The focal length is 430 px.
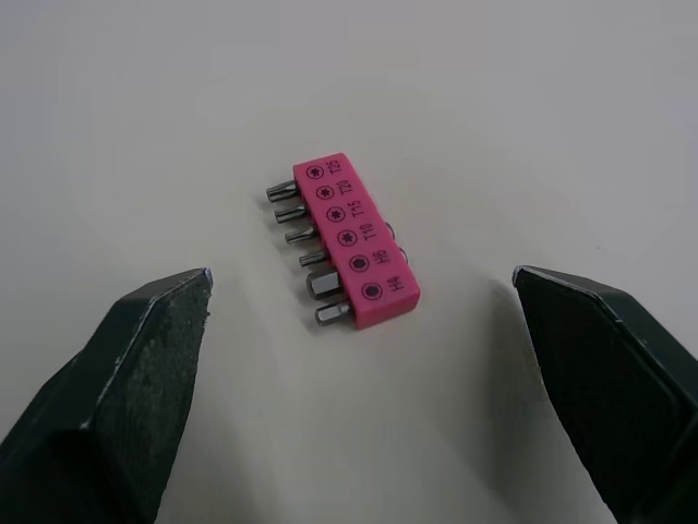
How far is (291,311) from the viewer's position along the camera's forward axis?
0.337 ft

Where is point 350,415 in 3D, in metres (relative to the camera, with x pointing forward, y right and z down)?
(0.091, 0.000, 0.033)

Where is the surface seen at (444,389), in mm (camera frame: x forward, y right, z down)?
(94, 21, 28)

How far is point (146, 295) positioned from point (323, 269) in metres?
0.043

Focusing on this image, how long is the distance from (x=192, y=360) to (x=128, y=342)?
0.022 metres

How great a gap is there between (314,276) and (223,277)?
0.97 inches

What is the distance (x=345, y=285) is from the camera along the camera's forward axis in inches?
3.79

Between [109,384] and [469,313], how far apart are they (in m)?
0.076

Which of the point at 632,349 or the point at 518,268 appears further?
the point at 518,268

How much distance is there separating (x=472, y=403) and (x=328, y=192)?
0.060 m

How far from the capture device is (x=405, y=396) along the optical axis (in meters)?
0.093

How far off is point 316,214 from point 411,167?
33mm

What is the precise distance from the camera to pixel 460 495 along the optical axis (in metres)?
0.082

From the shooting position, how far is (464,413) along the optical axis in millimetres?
91

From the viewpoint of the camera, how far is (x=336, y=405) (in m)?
0.092

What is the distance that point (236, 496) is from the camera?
82 millimetres

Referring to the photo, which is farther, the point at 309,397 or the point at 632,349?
the point at 309,397

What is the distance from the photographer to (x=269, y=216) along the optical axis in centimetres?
11.4

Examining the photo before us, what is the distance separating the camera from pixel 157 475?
0.222 ft

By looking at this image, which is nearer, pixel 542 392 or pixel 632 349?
pixel 632 349

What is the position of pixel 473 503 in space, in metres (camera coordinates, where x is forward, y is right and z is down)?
(0.082, 0.024, 0.047)
